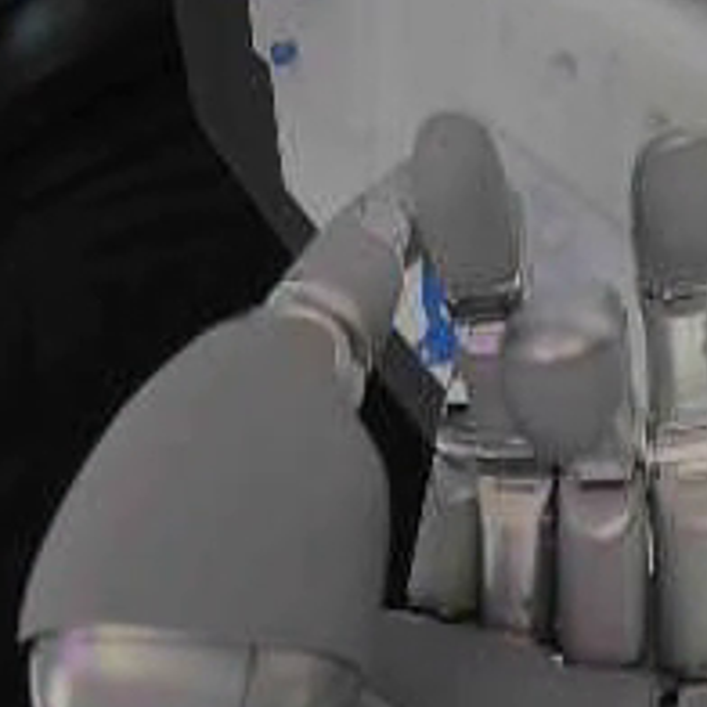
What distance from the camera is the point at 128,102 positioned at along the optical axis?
121.8 cm

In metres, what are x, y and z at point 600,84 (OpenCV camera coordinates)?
(0.078, -0.069, 0.134)

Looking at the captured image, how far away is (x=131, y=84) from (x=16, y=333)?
60.6cm

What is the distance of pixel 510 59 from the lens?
162mm

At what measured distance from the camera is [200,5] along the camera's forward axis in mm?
491

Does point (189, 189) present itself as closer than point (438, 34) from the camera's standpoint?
No

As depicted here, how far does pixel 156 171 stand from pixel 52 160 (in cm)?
31.8

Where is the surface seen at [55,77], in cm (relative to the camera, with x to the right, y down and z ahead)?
(-76.4, -54.8, 104.4)

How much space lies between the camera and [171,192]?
1.179 meters

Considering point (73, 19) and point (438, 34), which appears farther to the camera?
point (73, 19)

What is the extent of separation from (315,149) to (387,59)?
132 mm

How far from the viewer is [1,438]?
79.7 centimetres

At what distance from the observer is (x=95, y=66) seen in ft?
3.561

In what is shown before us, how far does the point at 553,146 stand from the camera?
16.2 centimetres

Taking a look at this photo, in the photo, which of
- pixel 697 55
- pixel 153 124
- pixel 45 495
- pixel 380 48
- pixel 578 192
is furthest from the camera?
pixel 153 124

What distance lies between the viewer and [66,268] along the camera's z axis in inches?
40.83

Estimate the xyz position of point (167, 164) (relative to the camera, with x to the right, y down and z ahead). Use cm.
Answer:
(-51.0, -40.6, 124.7)

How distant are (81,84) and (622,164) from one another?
1.345 m

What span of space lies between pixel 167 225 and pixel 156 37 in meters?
0.415

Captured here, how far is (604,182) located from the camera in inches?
5.86

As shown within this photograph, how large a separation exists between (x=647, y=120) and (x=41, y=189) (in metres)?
1.485

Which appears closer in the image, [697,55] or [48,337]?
[697,55]

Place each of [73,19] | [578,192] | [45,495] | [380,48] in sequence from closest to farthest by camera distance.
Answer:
1. [578,192]
2. [380,48]
3. [45,495]
4. [73,19]
